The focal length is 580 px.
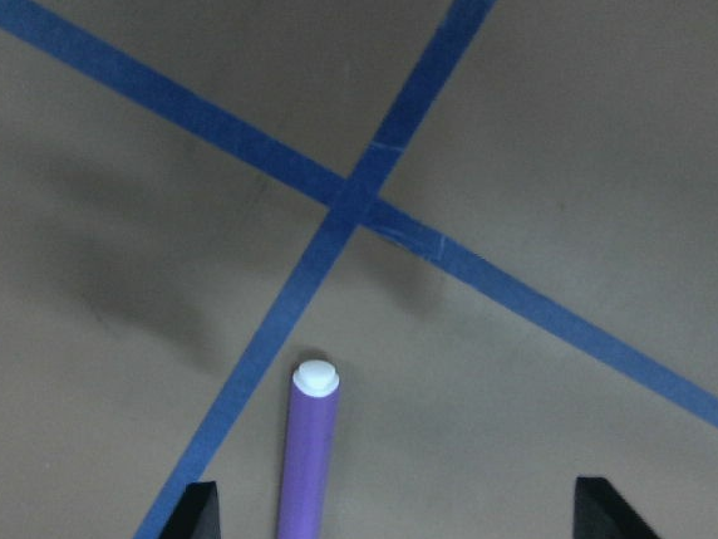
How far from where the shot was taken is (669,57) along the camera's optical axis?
17.0cm

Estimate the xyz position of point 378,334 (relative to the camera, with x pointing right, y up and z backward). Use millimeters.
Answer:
(6, -22, -194)

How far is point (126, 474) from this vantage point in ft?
0.665

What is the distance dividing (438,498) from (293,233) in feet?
0.400

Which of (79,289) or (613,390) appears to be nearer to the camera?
(79,289)

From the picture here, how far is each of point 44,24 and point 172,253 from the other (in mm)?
67

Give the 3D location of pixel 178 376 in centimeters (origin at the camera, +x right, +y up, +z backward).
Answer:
(-5.9, -3.5, -19.0)

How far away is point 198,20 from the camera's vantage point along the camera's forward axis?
151mm

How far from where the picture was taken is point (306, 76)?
0.160 m

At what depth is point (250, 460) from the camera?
20.7 cm

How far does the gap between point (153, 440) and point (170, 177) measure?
0.093m

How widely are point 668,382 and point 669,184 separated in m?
0.077

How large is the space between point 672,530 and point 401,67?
224 millimetres

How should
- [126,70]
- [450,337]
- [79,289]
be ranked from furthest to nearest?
[450,337] > [79,289] > [126,70]

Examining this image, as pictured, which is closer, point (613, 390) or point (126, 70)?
point (126, 70)

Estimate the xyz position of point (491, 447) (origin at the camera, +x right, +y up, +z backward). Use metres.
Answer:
(0.050, -0.067, -0.218)

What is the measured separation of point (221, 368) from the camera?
0.191 m

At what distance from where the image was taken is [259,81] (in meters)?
0.159

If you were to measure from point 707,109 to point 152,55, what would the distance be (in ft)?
0.528

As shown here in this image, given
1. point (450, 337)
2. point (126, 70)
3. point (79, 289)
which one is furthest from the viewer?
point (450, 337)

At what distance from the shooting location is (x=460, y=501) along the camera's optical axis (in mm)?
227

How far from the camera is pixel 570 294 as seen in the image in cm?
19.7
